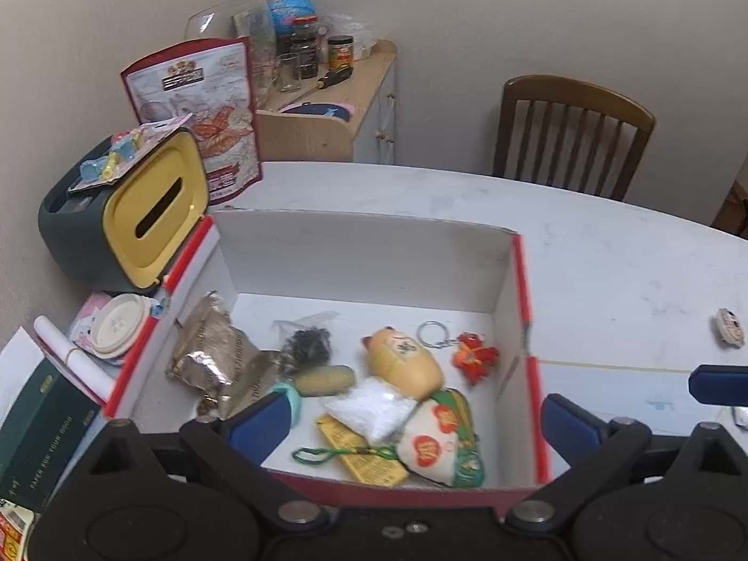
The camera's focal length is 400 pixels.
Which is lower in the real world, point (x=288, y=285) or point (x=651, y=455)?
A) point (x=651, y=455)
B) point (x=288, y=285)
B)
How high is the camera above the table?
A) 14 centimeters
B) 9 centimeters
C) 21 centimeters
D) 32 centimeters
D)
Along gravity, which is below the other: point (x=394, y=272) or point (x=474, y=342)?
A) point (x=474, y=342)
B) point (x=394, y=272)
A)
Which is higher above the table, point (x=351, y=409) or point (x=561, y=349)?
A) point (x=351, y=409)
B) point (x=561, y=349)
A)
